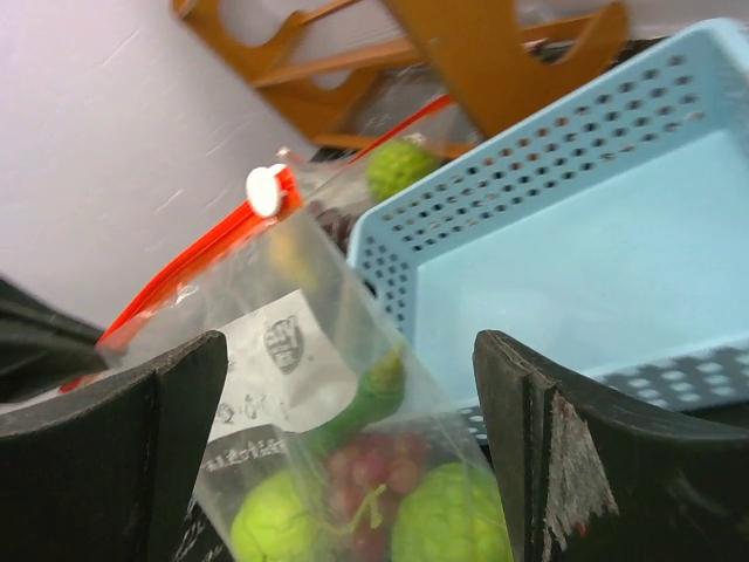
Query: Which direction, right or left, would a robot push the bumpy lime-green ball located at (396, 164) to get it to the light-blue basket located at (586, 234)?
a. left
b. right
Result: b
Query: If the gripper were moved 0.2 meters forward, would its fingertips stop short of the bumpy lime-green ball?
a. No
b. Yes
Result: b
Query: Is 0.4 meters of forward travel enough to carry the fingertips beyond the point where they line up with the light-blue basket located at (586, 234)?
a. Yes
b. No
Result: a
